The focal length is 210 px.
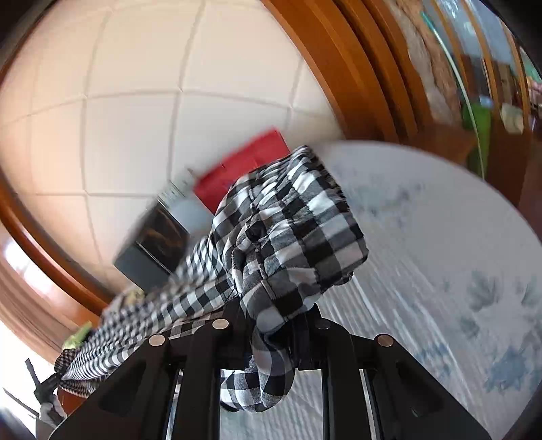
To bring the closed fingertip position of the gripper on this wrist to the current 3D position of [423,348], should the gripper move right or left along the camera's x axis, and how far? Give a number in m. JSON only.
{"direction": "right", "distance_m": 0.179}

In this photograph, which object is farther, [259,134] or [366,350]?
[259,134]

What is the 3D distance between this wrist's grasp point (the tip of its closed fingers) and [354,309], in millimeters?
185

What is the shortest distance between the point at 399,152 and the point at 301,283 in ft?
1.604

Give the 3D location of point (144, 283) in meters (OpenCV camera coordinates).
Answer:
(-0.338, 0.145, 0.480)

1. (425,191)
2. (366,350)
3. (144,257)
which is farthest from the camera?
(144,257)

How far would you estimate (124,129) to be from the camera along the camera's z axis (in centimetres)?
57.3

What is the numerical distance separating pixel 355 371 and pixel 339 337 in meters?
0.018

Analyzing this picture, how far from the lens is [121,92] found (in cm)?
49.3

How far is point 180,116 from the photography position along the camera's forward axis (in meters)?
0.622

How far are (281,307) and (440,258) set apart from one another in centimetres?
27.5

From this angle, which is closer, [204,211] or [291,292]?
[291,292]

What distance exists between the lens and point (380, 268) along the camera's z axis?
0.272 meters

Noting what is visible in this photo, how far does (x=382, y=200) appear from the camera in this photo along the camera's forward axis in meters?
0.351

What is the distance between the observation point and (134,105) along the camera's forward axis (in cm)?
54.3

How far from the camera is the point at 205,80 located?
0.576m

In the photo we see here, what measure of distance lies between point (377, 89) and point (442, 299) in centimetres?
76.5

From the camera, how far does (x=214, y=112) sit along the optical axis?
651 mm

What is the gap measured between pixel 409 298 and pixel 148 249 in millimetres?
536

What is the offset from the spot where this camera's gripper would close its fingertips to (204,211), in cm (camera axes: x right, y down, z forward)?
(-26.9, -11.3, 69.7)

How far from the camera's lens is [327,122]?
0.764 meters

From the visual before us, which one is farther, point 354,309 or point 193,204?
point 193,204

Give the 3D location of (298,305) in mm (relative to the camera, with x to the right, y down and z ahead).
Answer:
(12, 30, 79)

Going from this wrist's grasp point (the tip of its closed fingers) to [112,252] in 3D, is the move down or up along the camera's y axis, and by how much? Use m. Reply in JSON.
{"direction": "down", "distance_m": 0.075}

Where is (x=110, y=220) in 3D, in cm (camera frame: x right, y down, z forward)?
(-70.5, -4.2, 73.1)

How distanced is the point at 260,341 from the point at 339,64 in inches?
32.73

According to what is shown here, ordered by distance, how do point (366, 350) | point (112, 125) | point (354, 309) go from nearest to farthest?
point (366, 350), point (354, 309), point (112, 125)
